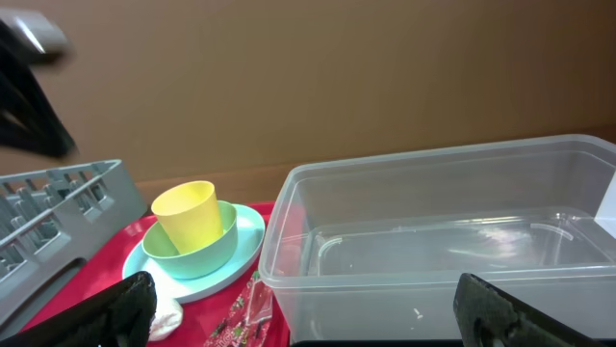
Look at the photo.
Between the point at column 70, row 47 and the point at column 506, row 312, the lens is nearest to the point at column 506, row 312.
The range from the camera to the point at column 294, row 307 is 23.0 centimetres.
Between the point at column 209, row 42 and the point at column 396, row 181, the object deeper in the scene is the point at column 209, row 42.
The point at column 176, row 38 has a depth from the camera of 54.4 centimetres.
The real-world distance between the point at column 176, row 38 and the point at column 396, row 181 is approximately 45.2 centimetres.
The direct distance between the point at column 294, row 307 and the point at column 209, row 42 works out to 47.8 centimetres.
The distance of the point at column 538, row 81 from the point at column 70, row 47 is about 82.7 centimetres.
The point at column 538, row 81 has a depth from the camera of 51.6 centimetres.
